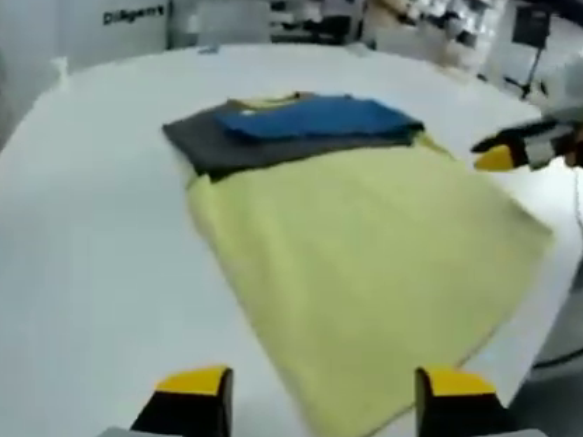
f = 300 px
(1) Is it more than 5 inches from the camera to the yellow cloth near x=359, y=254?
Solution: Yes
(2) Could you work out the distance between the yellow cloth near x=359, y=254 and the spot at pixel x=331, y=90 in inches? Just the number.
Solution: 18.0
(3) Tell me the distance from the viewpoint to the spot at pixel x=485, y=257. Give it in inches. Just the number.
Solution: 9.1
